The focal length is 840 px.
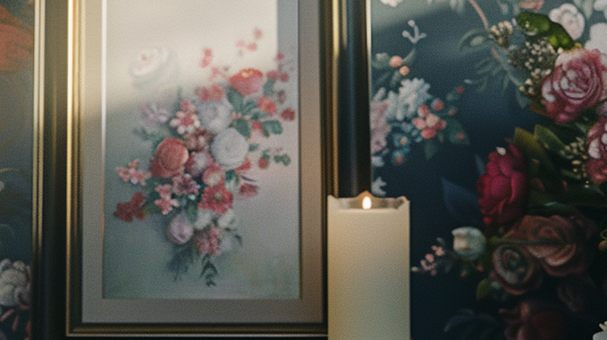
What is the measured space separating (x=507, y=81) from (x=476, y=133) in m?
0.08

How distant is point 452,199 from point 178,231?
36 cm

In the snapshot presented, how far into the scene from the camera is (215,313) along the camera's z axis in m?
1.07

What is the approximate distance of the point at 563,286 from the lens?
1135 mm

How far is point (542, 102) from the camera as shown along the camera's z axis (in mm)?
1013

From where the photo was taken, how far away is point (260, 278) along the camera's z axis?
1082mm

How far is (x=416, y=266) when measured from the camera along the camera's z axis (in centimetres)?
113

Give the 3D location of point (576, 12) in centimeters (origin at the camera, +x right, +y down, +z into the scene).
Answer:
(35, -21, 114)

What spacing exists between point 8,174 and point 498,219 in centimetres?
62

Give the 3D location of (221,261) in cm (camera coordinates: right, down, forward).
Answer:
(-11, 12, 108)

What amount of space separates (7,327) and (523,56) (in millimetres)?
725

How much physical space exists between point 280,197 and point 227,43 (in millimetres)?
212

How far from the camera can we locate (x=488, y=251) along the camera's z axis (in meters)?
1.13

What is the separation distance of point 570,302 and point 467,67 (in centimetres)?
33

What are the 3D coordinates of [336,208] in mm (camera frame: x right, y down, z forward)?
(36, 43, 962)

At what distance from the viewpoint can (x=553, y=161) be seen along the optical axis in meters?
1.02

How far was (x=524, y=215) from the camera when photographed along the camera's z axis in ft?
3.64

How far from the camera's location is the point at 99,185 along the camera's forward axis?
1.06 meters
